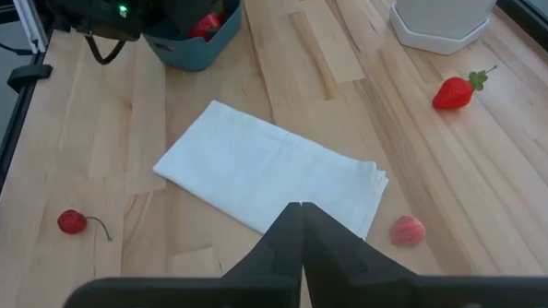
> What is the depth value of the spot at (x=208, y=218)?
31.1 cm
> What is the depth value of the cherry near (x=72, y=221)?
30.6 cm
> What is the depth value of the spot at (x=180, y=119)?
39.0 cm
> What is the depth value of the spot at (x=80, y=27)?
27.5 cm
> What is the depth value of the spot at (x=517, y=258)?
26.8 cm
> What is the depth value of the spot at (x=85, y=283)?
28.4 cm
